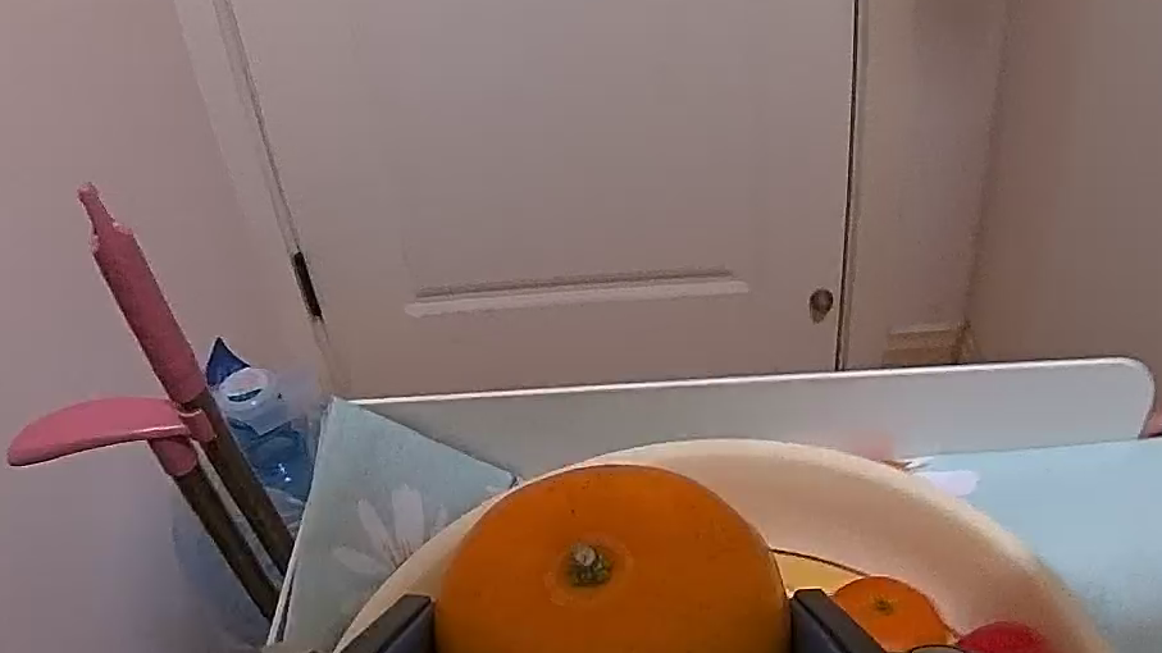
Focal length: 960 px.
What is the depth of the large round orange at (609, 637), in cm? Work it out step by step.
Physical size ≈ 5.2 cm
Endpoints: (434, 637), (787, 637)
Size in pixels = 787 - 434 = 353 px
Depth = focal length · physical size / size in pixels = 960 · 5.2 / 353 = 14.1 cm
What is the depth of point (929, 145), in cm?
118.5
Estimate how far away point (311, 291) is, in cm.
134.4
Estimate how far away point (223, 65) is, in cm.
109.4
